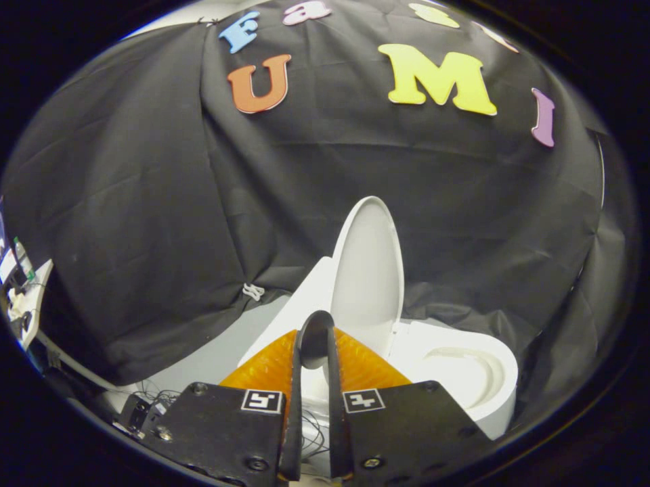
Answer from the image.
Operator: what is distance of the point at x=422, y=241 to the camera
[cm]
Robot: The distance between the lens and the point at x=422, y=241 is 90.2 cm.
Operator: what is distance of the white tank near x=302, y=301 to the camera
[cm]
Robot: The distance between the lens and the white tank near x=302, y=301 is 42.9 cm.
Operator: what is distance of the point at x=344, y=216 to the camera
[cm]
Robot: The distance between the lens and the point at x=344, y=216 is 101.1 cm.
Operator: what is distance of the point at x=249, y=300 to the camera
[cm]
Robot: The distance between the lens and the point at x=249, y=300 is 128.4 cm.
